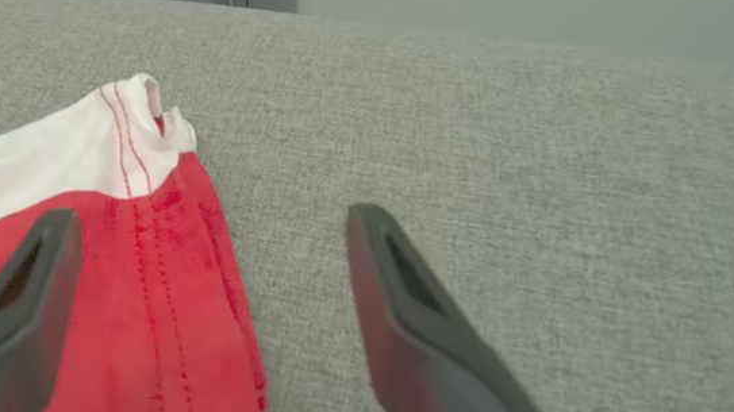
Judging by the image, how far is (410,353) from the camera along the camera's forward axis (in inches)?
3.59

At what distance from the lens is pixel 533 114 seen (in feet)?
0.761

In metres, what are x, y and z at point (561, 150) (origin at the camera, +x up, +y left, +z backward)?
(0.017, -0.057, -0.223)

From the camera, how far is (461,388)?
8.7 cm

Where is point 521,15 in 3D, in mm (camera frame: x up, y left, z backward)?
(143, -111, -537)

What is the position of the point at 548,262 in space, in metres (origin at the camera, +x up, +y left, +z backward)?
(-0.014, -0.045, -0.193)

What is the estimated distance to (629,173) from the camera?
0.721 ft

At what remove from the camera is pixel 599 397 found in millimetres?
169

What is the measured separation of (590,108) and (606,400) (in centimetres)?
10.1

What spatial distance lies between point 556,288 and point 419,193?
0.140 feet

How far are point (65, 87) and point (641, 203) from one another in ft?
0.586

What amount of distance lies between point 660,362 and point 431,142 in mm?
83

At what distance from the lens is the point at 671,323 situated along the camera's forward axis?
0.187 metres

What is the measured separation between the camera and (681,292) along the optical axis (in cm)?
19.4

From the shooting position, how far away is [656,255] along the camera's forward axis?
0.201 metres

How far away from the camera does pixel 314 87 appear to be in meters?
0.225
